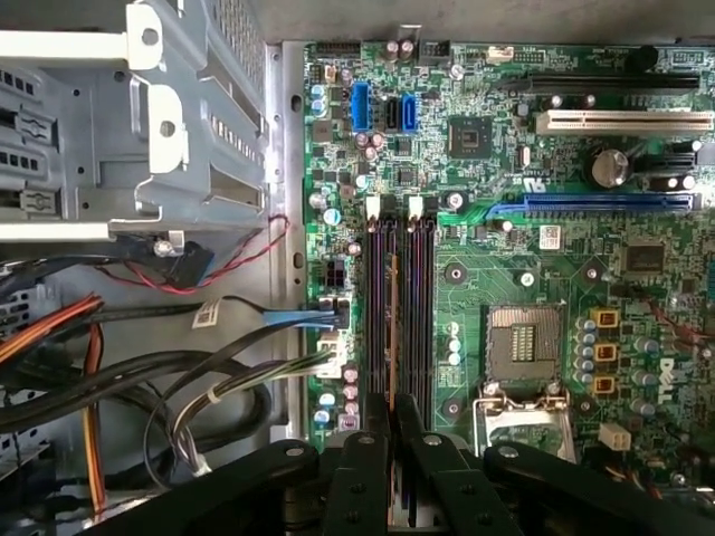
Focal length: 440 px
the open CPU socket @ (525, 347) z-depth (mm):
242
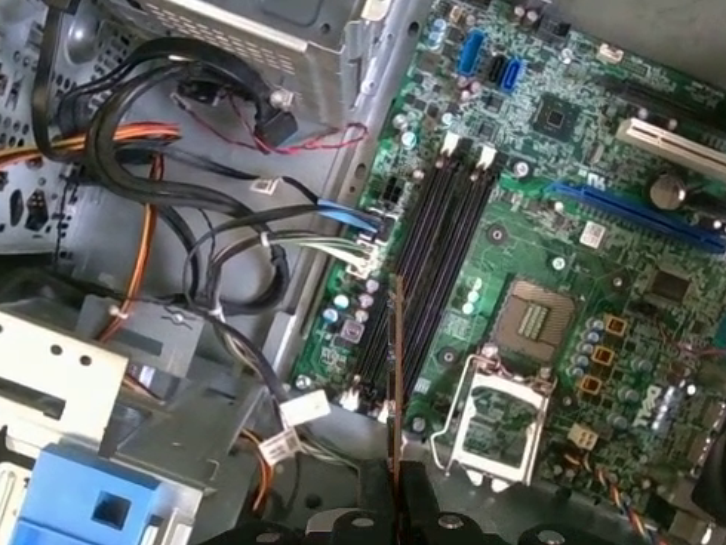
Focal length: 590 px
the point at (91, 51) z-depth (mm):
285
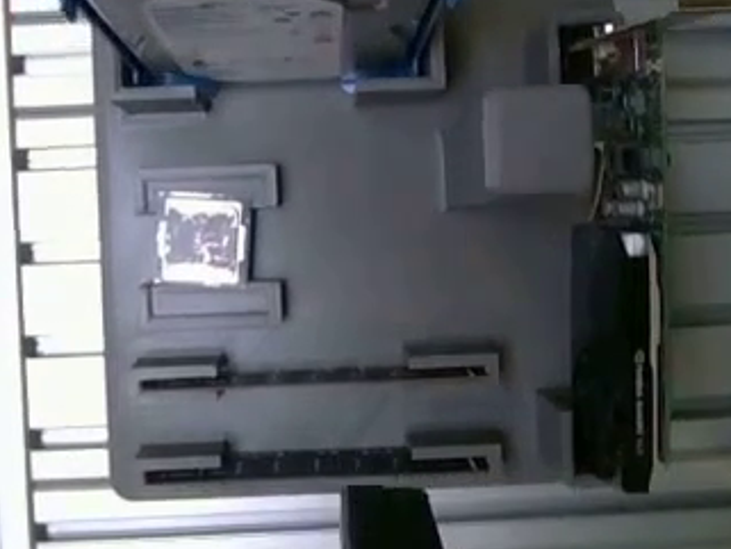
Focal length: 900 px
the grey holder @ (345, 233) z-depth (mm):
369
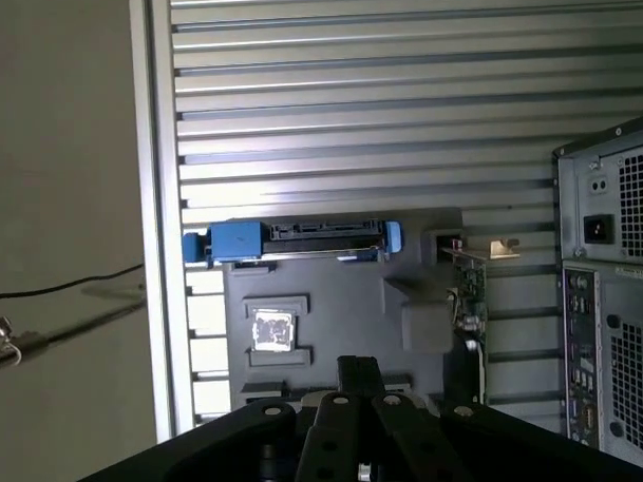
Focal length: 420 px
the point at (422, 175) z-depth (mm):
375
